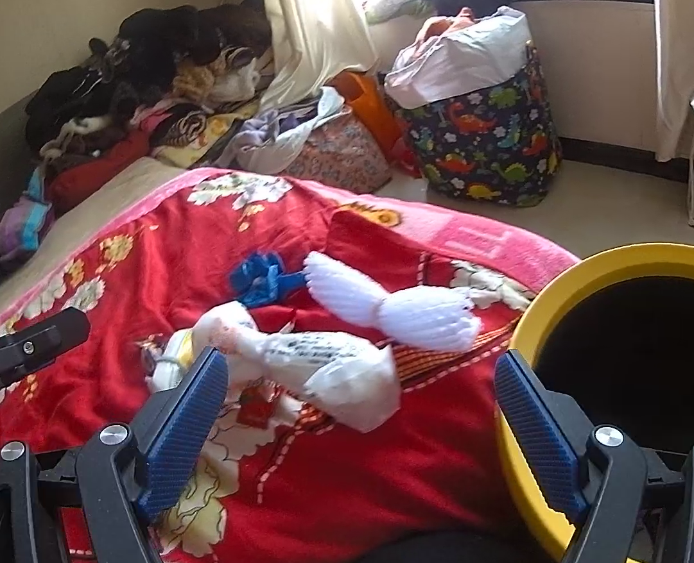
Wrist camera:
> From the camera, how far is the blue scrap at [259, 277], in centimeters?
39
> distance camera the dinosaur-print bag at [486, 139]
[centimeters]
107
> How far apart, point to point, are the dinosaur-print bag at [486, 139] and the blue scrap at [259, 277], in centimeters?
94
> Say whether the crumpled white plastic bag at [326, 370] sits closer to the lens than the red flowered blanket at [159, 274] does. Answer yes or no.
Yes
